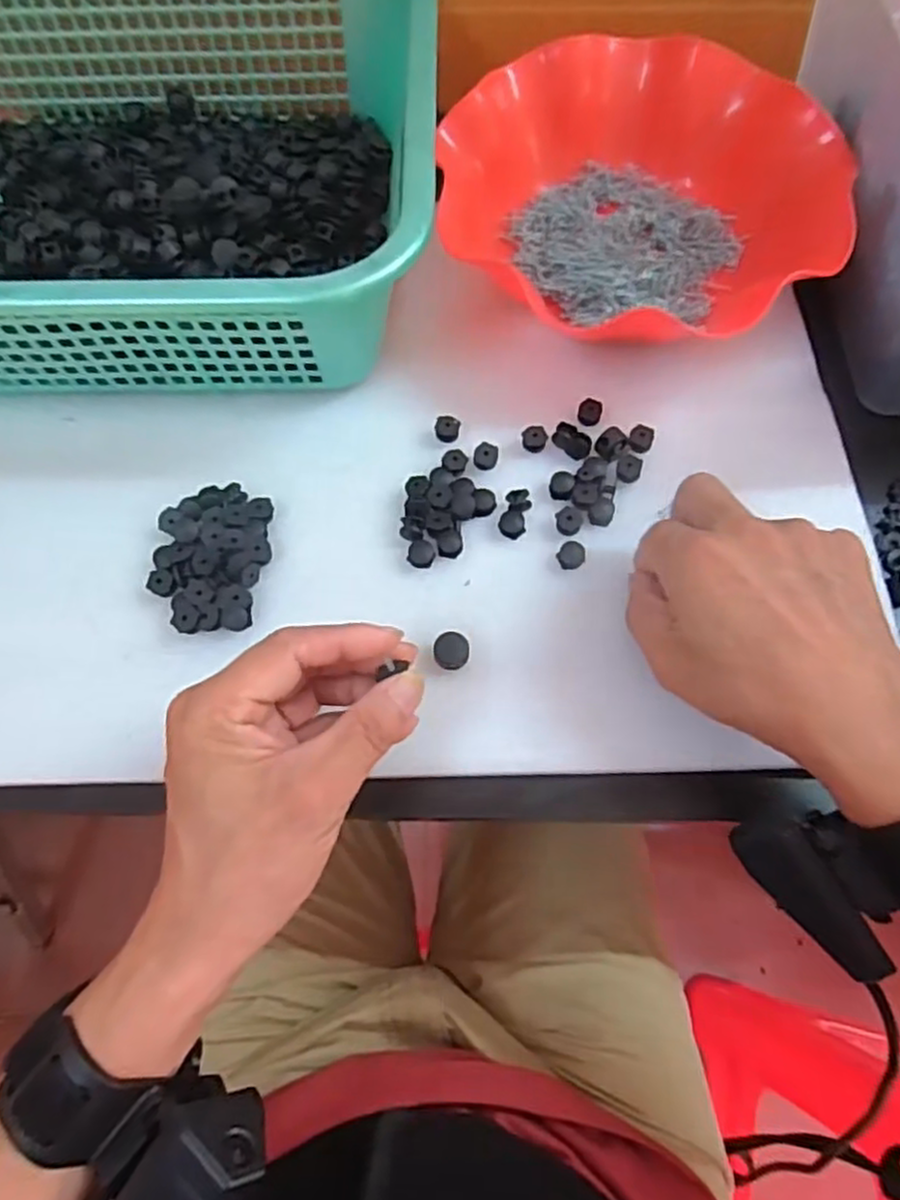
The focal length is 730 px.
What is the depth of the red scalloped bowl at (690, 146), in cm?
43.8
